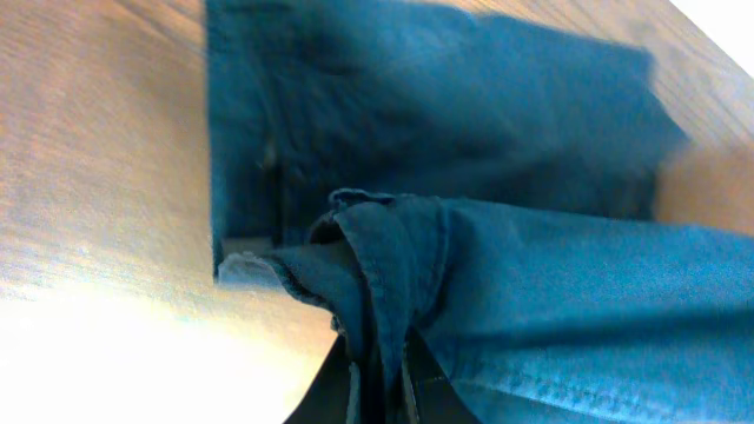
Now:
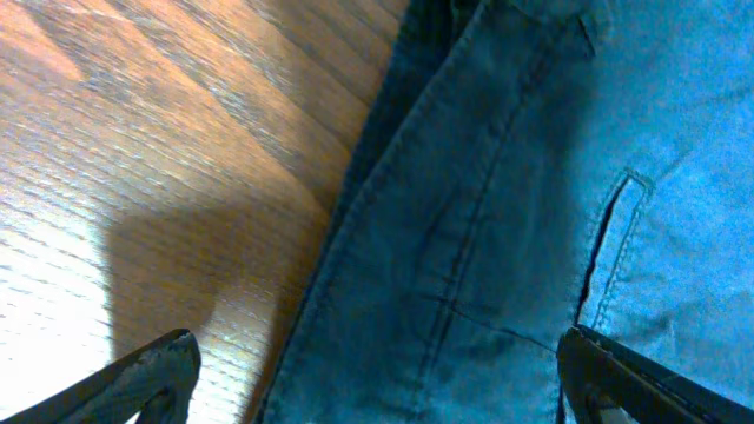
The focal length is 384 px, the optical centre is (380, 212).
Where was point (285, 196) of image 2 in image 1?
[133, 24]
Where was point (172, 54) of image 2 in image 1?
out of view
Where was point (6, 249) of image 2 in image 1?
out of view
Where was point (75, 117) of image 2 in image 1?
out of view
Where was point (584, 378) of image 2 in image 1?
on the gripper
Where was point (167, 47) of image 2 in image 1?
out of view
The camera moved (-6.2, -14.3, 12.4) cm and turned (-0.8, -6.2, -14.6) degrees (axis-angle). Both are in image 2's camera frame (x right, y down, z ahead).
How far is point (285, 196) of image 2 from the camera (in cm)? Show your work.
Match in image 1: (133, 24)
Lens distortion: small
Without the rotation = (133, 24) rotated by (0.8, 6.2, 14.6) degrees = (238, -21)
Shift in y = -21 − 196 = -217 px
Pixels from centre = -21 − 212 = -233 px
Depth = (focal length × move down − pixels from centre × move ahead) / shift = (384 × (-14.3) − (-233) × 12.4) / (-217) = (-5491.2 − (-2889.2)) / (-217) = -2602 / (-217) = 12.0 cm
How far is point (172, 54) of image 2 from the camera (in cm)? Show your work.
Match in image 1: out of view, so can't triangulate
Depth ≈ 10.3 cm
